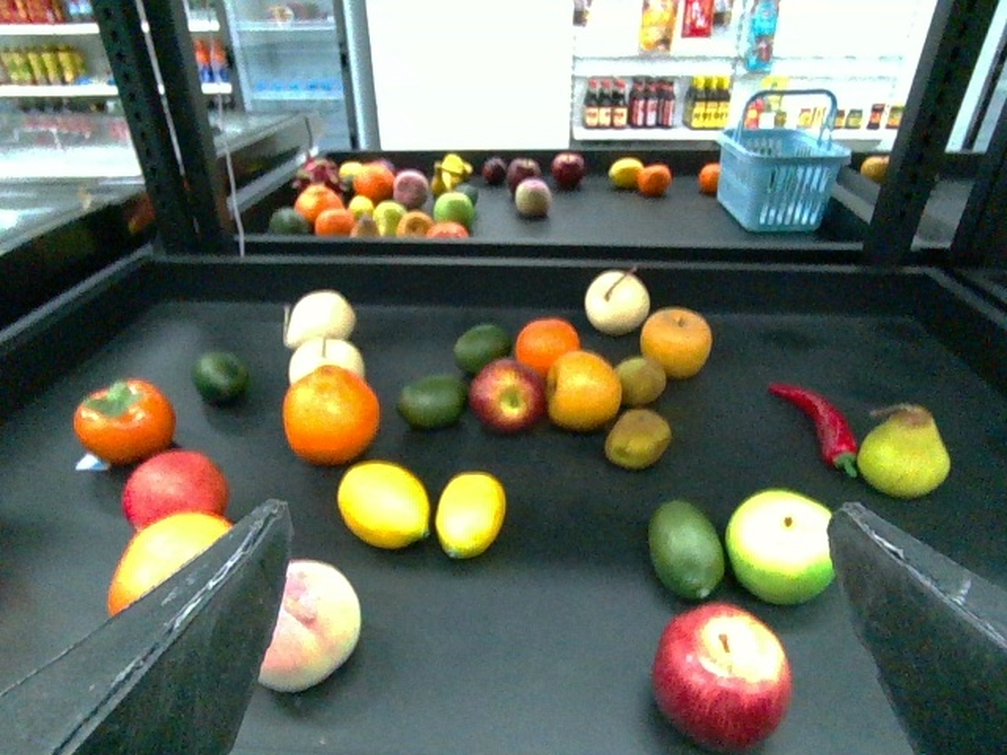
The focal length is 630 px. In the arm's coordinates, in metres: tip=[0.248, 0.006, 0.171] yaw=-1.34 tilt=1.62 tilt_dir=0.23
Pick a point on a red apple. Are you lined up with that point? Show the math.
Red apple: pixel (722, 673)
Going straight down, the gripper lands: below the image
Offset right in the image ≈ 0.111 m
Offset up in the image ≈ 0.167 m
Image right, in the arm's axes = (cos(yaw), sin(yaw)) = (cos(-1.34), sin(-1.34)) = (0.229, -0.973)
Image up, in the arm's axes = (-sin(yaw), cos(yaw)) = (0.973, 0.229)
Move = offset right × image right + offset up × image up = 0.111 × (0.229, -0.973) + 0.167 × (0.973, 0.229) = (0.188, -0.070) m
Goal = tip + move = (0.248, 0.006) + (0.188, -0.070) = (0.436, -0.064) m
Length of the move = √(0.188² + (-0.070)²) = 0.201 m
Lined up (within 0.02 m)? 0.201 ≥ 0.02, so no
